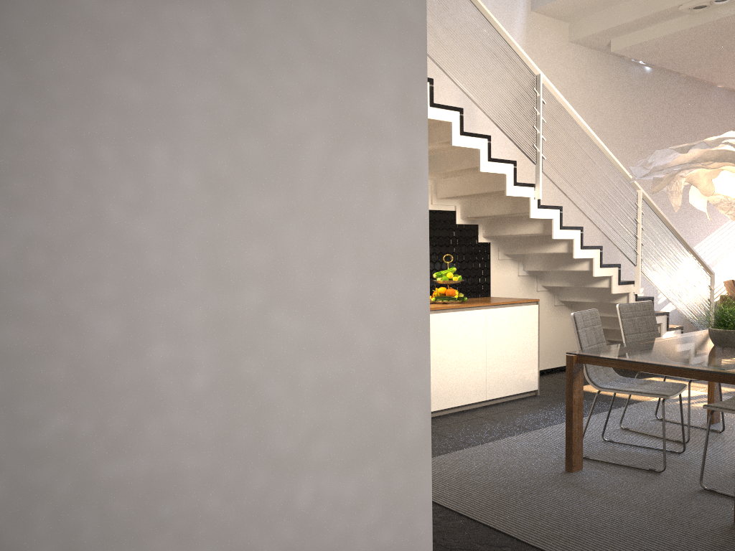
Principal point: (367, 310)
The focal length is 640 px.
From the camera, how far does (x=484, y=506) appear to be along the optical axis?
3247 millimetres

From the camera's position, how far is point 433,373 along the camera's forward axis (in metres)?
5.06

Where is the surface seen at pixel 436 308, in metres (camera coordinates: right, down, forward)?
(0.55, -0.02, 5.04)

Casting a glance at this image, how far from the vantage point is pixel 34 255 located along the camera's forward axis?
0.88ft

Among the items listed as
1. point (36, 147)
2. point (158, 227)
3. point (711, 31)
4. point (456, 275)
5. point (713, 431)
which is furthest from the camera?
point (711, 31)

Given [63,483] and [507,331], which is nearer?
[63,483]

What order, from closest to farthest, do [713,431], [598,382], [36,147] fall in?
[36,147] → [598,382] → [713,431]

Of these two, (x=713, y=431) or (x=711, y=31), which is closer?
(x=713, y=431)

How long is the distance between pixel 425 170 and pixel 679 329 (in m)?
7.11

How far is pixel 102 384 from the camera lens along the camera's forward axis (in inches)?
11.3

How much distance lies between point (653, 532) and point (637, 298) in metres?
3.72

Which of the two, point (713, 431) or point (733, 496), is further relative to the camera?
point (713, 431)

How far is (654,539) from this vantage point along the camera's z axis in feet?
9.33

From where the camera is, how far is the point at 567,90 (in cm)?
681

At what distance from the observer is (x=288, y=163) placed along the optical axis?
1.11ft

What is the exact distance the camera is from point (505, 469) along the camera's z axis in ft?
12.5

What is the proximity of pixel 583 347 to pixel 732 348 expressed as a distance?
32.7 inches

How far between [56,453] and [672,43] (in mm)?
7554

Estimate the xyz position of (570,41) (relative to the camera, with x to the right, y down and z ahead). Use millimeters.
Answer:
(2163, -2862, 6754)

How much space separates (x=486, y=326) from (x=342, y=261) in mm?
5133

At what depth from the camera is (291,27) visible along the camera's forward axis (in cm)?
34

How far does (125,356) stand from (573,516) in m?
3.19

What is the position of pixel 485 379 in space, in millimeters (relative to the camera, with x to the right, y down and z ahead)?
(1007, 592, 5419)
